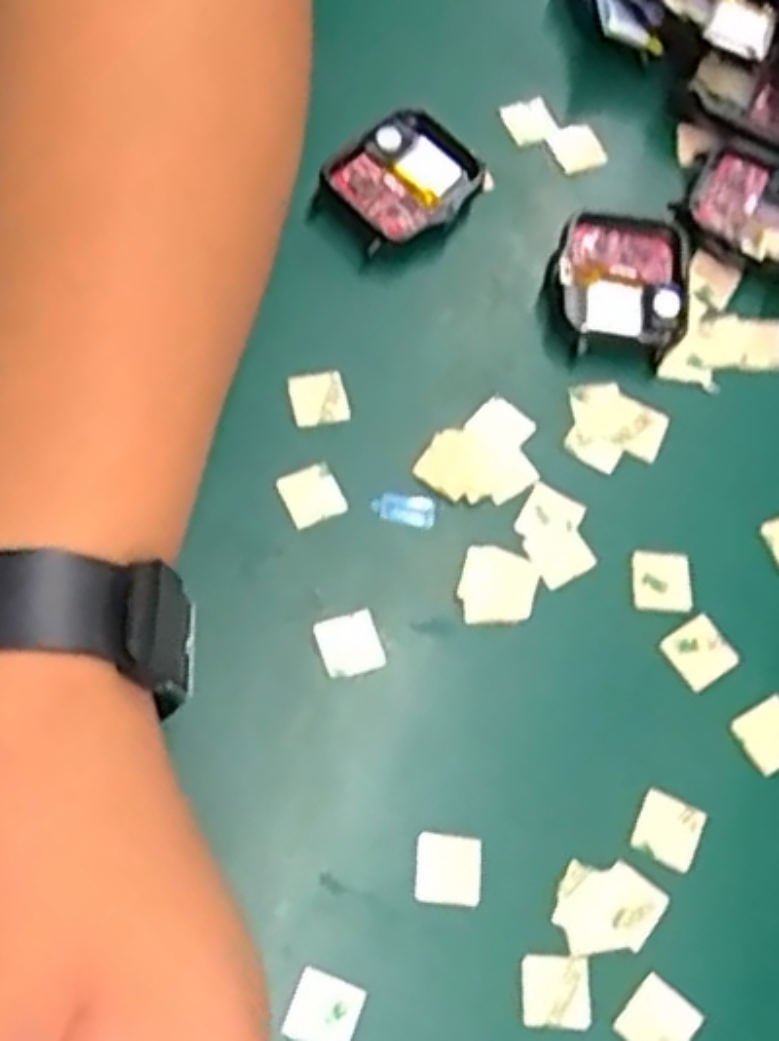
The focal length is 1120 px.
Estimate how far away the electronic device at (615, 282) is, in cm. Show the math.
Endpoints: (653, 220), (653, 369)
Real size ~ 4.4 cm
Apparent size = 369 - 220 = 149 px
Depth = focal length * real size / apparent size = 1120 * 4.4 / 149 = 33.1 cm
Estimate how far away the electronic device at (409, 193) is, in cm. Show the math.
Endpoints: (365, 258), (472, 153)
Real size ~ 4.6 cm
Apparent size = sqrt((472 - 365)**2 + (258 - 153)**2) = 150 px
Depth = focal length * real size / apparent size = 1120 * 4.6 / 150 = 34.3 cm
